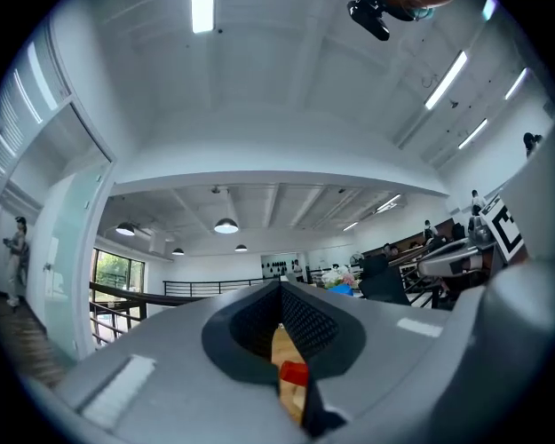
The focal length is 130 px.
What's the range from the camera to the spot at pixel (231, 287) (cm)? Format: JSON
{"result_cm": 590.9}
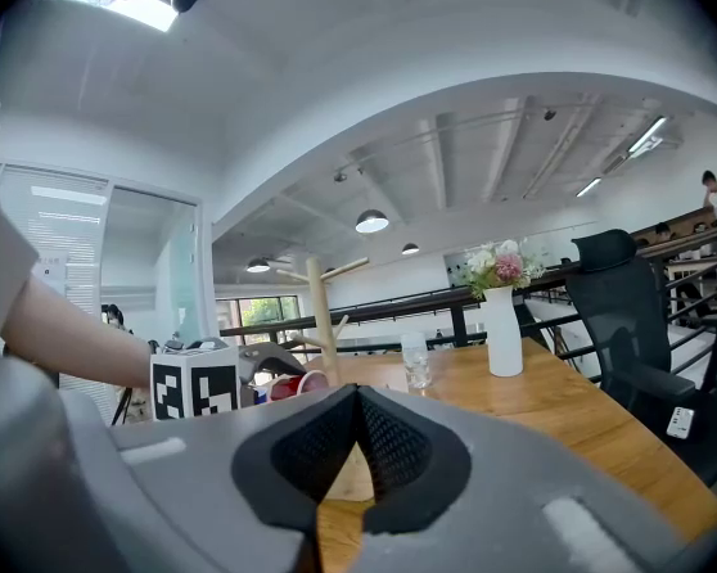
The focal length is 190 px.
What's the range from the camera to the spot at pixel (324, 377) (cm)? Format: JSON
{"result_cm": 26.1}
